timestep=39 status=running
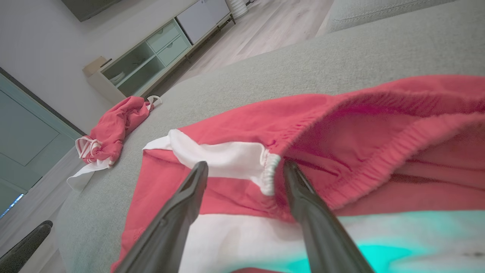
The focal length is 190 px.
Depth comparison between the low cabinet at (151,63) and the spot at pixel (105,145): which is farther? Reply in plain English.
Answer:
The low cabinet at (151,63) lies farther out.
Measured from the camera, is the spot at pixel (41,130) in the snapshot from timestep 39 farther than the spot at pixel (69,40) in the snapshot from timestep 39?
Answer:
Yes.
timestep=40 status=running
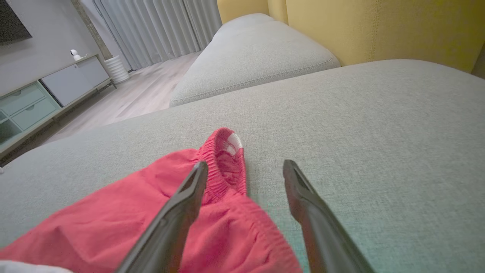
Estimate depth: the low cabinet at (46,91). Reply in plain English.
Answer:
Somewhere near 1.77 m.
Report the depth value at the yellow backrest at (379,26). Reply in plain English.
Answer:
It's 0.41 m away.
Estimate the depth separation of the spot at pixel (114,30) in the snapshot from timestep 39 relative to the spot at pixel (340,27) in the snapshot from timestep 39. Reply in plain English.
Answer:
Approximately 1.45 m.
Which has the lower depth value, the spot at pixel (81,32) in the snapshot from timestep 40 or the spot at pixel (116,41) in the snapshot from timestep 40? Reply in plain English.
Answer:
Pretty sure it's the spot at pixel (81,32) in the snapshot from timestep 40.
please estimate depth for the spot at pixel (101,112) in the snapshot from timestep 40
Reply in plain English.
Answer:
Looks like 1.94 m.
